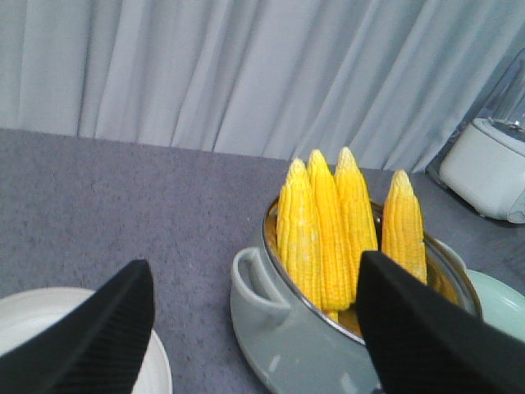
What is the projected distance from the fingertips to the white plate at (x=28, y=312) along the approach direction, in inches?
8.5 in.
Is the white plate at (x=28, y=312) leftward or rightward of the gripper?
Left.
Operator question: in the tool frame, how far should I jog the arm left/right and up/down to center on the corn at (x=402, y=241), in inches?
Right 7.0 in and down 6.6 in.
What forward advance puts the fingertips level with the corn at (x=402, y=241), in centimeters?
30.5 cm.
